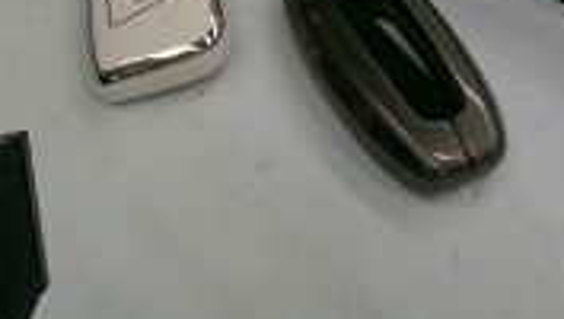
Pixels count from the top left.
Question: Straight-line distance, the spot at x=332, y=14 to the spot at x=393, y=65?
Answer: about 24 millimetres

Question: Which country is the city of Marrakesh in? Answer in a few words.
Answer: Morocco

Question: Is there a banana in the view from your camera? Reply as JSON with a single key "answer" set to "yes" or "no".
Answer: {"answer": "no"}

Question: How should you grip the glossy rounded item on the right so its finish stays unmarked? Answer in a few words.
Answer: Gently, by its sides

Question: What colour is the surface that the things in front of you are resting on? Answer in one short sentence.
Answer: The surface is light grey.

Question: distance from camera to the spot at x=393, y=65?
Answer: about 186 millimetres

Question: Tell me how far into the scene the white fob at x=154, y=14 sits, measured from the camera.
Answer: about 200 millimetres

